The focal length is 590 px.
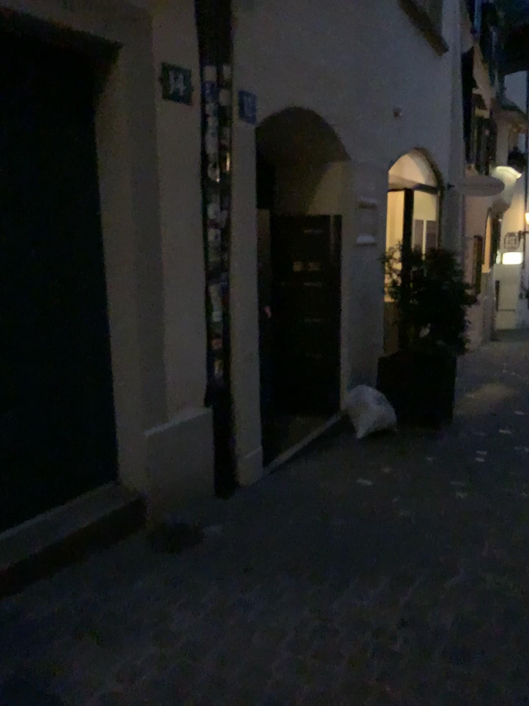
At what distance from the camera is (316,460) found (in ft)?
13.8

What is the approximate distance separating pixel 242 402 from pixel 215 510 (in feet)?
2.18

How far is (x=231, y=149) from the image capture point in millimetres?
3184

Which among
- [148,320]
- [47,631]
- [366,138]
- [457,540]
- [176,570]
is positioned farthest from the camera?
[366,138]

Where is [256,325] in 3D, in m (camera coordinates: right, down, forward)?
(-0.04, -0.12, 3.58)

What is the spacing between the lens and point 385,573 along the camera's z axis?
257 centimetres

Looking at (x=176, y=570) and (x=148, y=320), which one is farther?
(x=148, y=320)

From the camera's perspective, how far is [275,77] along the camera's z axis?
140 inches

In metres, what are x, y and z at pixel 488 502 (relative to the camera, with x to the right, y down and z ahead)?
(1.34, 0.94, 3.53)

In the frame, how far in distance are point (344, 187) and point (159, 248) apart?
2493 millimetres

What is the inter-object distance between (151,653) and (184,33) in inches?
104

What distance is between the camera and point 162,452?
116 inches

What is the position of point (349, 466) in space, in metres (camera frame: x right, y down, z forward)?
(0.60, 0.84, 4.11)

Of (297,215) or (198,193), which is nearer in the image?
(198,193)

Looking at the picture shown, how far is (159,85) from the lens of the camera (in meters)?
2.72

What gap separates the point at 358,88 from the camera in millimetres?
4656

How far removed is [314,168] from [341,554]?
128 inches

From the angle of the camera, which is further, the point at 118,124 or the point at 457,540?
the point at 457,540

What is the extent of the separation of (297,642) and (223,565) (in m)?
0.59

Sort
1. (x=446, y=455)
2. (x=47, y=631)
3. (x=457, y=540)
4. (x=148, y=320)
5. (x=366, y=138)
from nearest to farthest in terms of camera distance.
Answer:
(x=47, y=631)
(x=148, y=320)
(x=457, y=540)
(x=446, y=455)
(x=366, y=138)

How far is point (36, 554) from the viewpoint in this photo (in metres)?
2.41

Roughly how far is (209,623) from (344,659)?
1.63ft

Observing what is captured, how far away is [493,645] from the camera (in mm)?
2111
